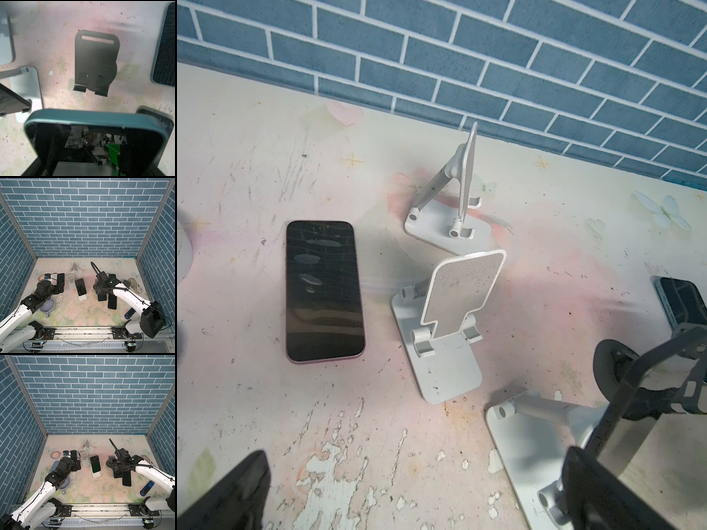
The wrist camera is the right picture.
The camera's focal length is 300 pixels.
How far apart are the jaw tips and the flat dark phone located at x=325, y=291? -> It measures 228 mm.
